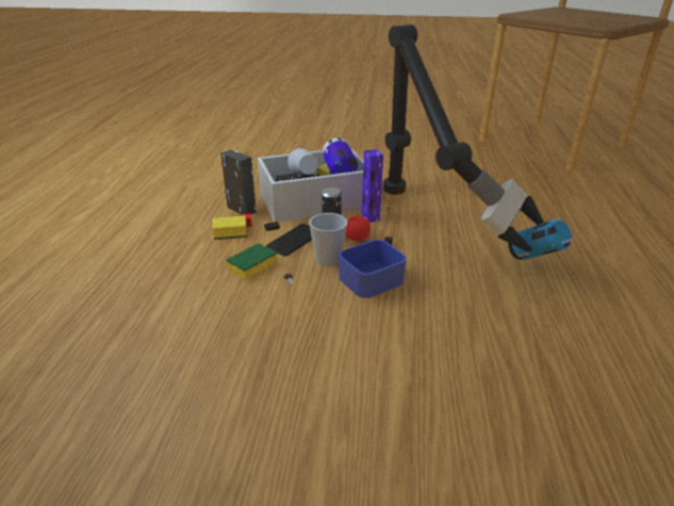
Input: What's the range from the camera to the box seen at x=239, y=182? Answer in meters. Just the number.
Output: 1.43
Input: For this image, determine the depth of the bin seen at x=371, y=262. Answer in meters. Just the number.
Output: 1.27
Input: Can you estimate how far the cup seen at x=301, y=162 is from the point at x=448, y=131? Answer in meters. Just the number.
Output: 0.47
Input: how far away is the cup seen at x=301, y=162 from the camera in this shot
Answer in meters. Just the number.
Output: 1.47
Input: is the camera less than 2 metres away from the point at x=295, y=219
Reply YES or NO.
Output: YES
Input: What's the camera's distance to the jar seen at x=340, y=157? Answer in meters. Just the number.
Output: 1.46
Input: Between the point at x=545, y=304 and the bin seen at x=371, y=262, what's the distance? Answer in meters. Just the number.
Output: 0.41
